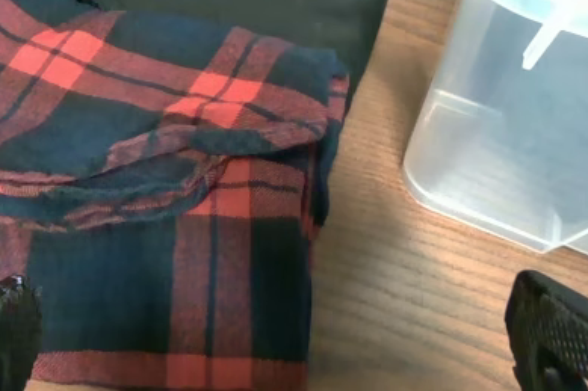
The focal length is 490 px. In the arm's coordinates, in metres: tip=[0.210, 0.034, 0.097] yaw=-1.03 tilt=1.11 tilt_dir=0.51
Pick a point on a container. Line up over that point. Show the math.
Container: at (563, 141)
Spot straight below the gripper: (240, 382)
Error right in the picture ≈ 0.102 m
Error up in the picture ≈ 0.063 m
Picture right, in the arm's axes = (cos(yaw), sin(yaw)) = (cos(-1.03), sin(-1.03)) = (0.515, -0.857)
Picture up, in the arm's axes = (-sin(yaw), cos(yaw)) = (0.857, 0.515)
Move = error right × picture right + error up × picture up = 0.102 × (0.515, -0.857) + 0.063 × (0.857, 0.515) = (0.107, -0.055) m
Target = tip + move = (0.210, 0.034) + (0.107, -0.055) = (0.317, -0.021) m
Distance to move = √(0.107² + (-0.055)²) = 0.120 m
Lined up to begin with (within 0.02 m)? 0.120 ≥ 0.02, so no
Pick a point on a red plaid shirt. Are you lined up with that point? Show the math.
Red plaid shirt: at (49, 156)
Spot straight below the gripper: (240, 382)
Error right in the picture ≈ -0.080 m
Error up in the picture ≈ 0.077 m
Picture right, in the arm's axes = (cos(yaw), sin(yaw)) = (cos(-1.03), sin(-1.03)) = (0.515, -0.857)
Picture up, in the arm's axes = (-sin(yaw), cos(yaw)) = (0.857, 0.515)
Move = error right × picture right + error up × picture up = -0.080 × (0.515, -0.857) + 0.077 × (0.857, 0.515) = (0.025, 0.108) m
Target = tip + move = (0.210, 0.034) + (0.025, 0.108) = (0.235, 0.142) m
Distance to move = √(0.025² + 0.108²) = 0.111 m
Lined up (within 0.02 m)? 0.111 ≥ 0.02, so no
